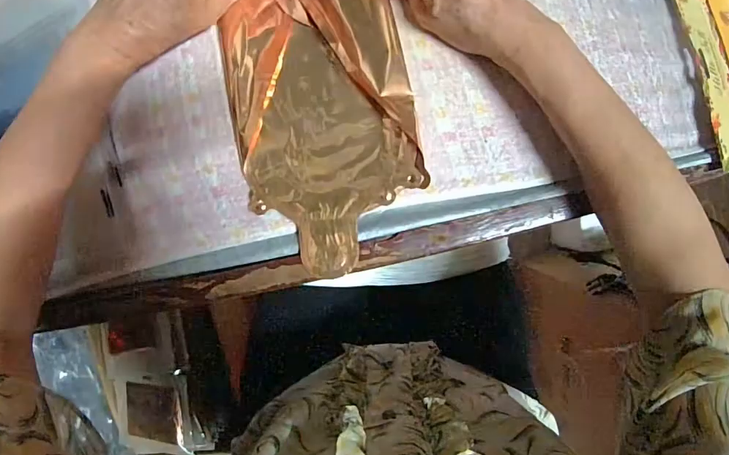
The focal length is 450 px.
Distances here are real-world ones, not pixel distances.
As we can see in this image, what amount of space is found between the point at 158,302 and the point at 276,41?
21.3 cm

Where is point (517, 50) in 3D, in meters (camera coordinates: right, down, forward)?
(0.105, -0.115, 0.272)

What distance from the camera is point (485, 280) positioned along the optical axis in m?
0.94

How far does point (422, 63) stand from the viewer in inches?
12.36

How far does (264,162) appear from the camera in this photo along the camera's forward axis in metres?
0.31

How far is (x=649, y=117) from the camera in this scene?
0.32m

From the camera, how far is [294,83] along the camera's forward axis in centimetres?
30.7

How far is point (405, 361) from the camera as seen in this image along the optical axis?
41.1cm

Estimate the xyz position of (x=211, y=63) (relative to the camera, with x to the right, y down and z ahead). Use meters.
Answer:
(-0.110, -0.123, 0.306)

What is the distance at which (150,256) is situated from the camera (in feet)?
1.01

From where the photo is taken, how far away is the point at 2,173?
0.662 feet

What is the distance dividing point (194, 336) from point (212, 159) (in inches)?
20.66

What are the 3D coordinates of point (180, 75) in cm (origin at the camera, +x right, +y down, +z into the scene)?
(-13.6, -11.6, 30.5)

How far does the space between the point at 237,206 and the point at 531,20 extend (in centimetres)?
24.2

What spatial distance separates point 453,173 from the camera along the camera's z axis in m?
0.32

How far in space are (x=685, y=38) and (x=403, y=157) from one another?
0.30 meters
